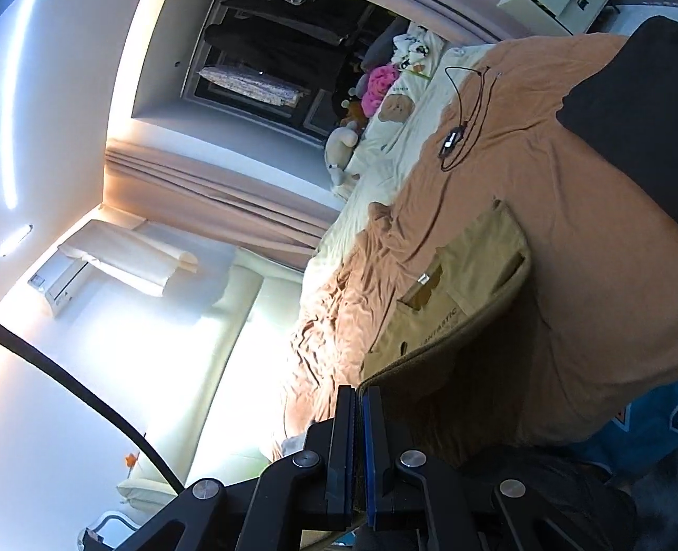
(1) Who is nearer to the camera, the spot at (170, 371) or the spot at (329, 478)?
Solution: the spot at (329, 478)
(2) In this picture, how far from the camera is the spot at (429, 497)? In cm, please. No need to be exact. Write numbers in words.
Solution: six centimetres
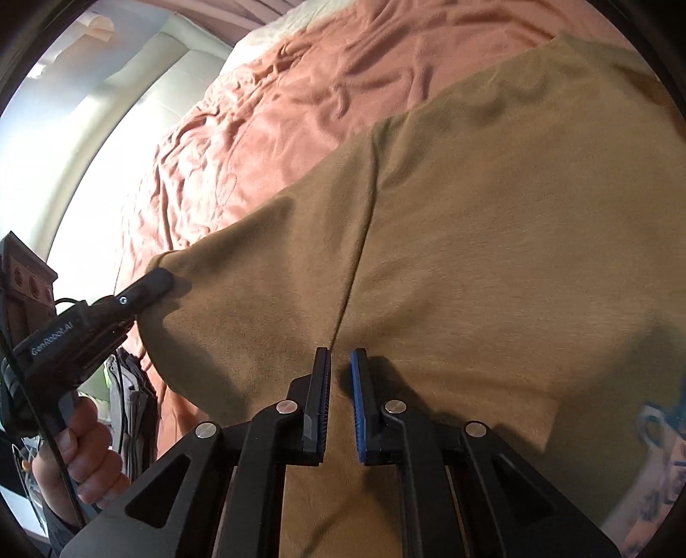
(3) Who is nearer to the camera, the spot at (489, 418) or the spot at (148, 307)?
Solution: the spot at (489, 418)
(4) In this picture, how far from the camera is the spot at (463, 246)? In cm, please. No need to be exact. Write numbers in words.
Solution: twelve centimetres
